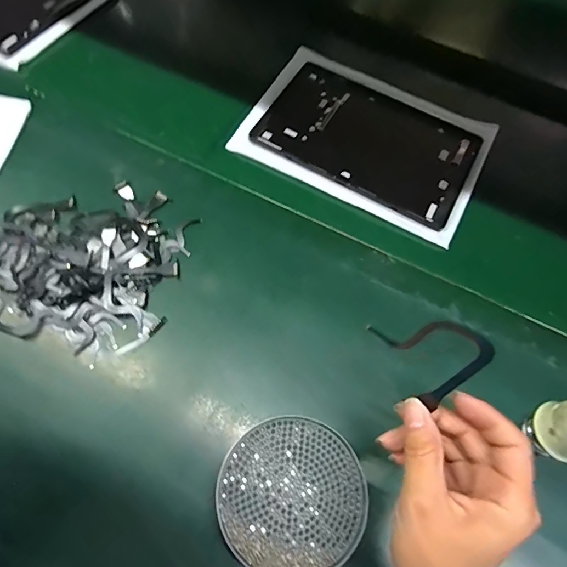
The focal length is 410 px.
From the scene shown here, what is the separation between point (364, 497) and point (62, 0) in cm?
70.2

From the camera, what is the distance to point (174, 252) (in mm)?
405

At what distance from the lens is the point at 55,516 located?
1.045 ft

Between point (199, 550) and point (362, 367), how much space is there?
0.201 meters

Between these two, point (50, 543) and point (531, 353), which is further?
point (531, 353)

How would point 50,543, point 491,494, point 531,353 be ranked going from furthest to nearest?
point 531,353, point 50,543, point 491,494

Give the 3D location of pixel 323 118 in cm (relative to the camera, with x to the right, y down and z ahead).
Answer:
(4.9, -20.0, 50.6)

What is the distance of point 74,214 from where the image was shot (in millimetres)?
413

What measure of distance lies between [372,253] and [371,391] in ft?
0.452

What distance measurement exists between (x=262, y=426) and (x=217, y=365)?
7.5 cm

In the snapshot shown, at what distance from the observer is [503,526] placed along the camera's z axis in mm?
210

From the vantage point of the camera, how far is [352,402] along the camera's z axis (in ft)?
1.212

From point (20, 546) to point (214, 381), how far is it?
18.7cm

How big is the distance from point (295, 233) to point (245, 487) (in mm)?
237

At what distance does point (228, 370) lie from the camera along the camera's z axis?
383 mm

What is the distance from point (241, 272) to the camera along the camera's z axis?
406 millimetres

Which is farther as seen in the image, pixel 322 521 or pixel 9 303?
pixel 9 303

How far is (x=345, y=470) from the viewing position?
0.329 meters

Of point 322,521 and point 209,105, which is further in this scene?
point 209,105

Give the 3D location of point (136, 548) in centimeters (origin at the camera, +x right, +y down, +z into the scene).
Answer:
(-11.5, 20.8, 32.0)

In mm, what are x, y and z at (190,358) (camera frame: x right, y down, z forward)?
(-86, 70, 380)

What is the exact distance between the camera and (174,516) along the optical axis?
0.335 meters

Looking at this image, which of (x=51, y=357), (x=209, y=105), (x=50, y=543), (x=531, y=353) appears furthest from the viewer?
(x=209, y=105)
